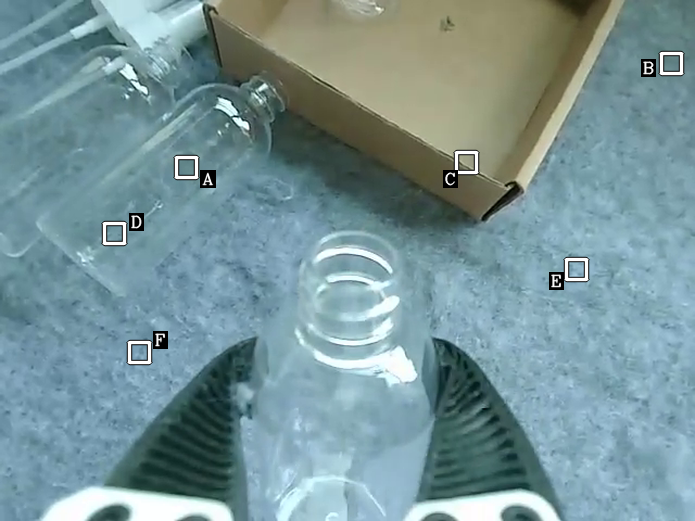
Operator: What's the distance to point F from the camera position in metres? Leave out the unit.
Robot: 0.199
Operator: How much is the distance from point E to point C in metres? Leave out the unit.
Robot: 0.073
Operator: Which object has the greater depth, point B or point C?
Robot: point B
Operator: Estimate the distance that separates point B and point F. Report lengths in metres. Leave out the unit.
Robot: 0.313
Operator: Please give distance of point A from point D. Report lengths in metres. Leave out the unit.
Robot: 0.042
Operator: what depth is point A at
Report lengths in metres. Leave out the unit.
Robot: 0.223
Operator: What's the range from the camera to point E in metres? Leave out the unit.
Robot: 0.232
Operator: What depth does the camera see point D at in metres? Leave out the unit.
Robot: 0.211
